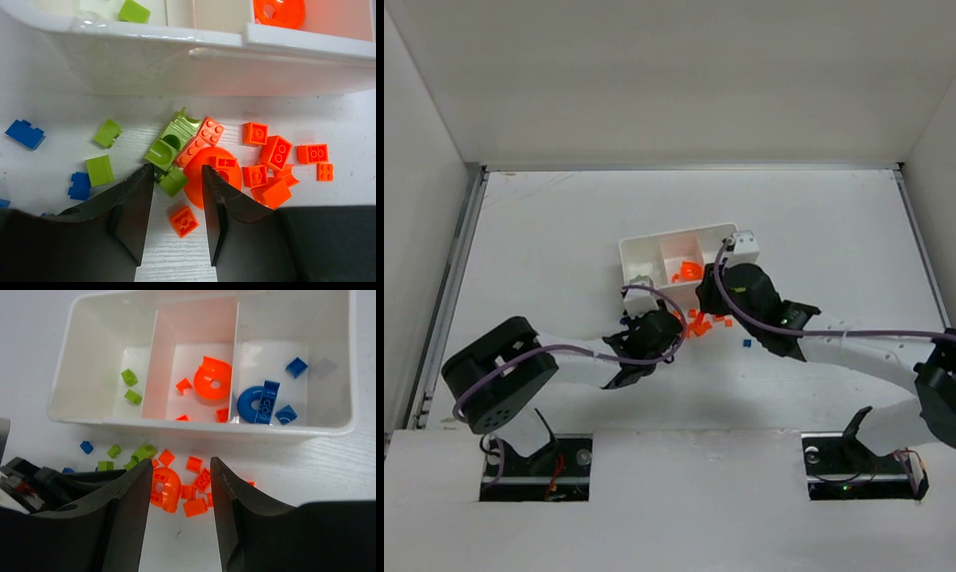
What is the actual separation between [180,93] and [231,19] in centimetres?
5.4

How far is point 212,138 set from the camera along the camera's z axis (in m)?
0.17

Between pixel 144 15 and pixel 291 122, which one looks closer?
pixel 144 15

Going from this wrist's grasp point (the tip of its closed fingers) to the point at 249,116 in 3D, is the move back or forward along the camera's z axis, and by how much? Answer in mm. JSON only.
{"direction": "forward", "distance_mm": 34}

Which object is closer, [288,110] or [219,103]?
[219,103]

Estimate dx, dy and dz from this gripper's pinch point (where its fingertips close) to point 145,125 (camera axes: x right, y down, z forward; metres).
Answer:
(-0.024, -0.029, 0.006)

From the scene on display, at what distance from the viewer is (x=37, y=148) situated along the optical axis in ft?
0.43

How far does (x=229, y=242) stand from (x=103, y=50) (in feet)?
0.23

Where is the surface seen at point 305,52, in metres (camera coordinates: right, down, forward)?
(0.043, -0.034, 0.085)

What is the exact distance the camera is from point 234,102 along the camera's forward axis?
0.18 m

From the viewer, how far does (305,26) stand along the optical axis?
0.579 feet

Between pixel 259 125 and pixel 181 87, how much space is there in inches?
2.86

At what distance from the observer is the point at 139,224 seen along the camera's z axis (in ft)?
0.35

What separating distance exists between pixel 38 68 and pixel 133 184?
0.09 meters

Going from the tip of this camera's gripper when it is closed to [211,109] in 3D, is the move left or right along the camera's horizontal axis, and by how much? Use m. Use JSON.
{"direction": "right", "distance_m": 0.022}

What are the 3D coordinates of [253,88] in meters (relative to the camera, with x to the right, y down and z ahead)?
(0.043, -0.038, 0.154)

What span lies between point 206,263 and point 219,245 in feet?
0.32

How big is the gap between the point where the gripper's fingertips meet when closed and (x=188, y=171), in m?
0.01

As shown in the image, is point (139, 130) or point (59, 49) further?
point (139, 130)

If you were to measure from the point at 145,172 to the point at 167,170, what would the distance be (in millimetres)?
25

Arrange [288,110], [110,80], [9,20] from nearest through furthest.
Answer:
1. [110,80]
2. [9,20]
3. [288,110]

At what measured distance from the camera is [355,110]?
0.23 m

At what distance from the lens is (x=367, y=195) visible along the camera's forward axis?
0.23 metres

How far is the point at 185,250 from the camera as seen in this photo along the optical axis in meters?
0.16

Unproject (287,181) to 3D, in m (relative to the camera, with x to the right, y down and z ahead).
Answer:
(0.080, 0.031, 0.187)

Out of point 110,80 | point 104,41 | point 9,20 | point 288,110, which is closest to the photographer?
point 104,41

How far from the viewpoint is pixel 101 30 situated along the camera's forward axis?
60 mm
